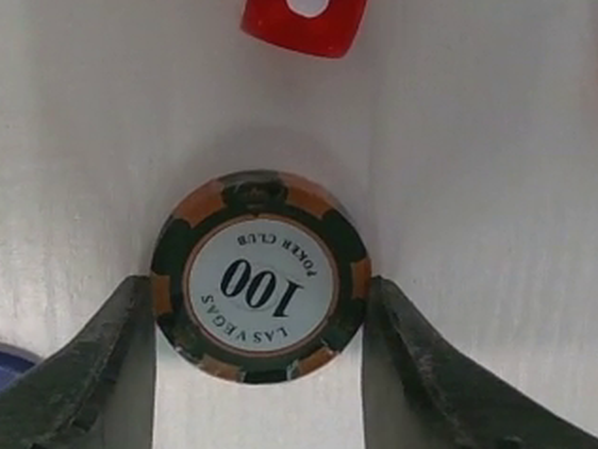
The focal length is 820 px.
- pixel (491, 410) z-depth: 88 mm
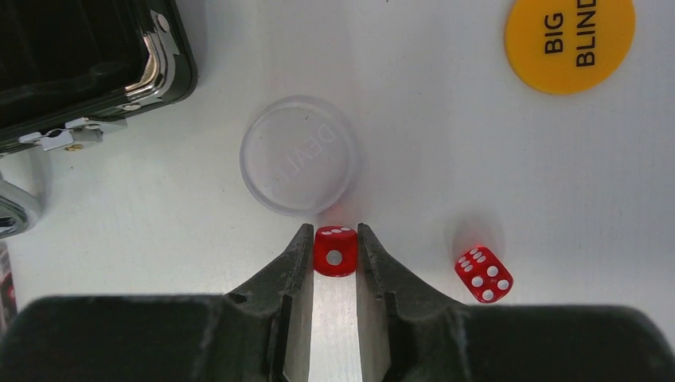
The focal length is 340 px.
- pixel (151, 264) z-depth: 168 mm
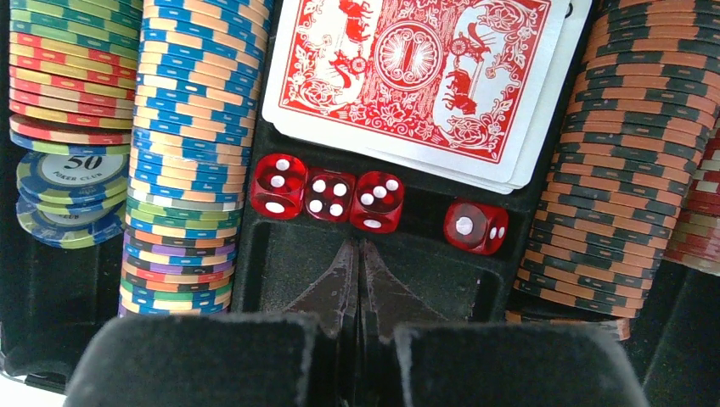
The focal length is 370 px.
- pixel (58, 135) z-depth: 115 mm
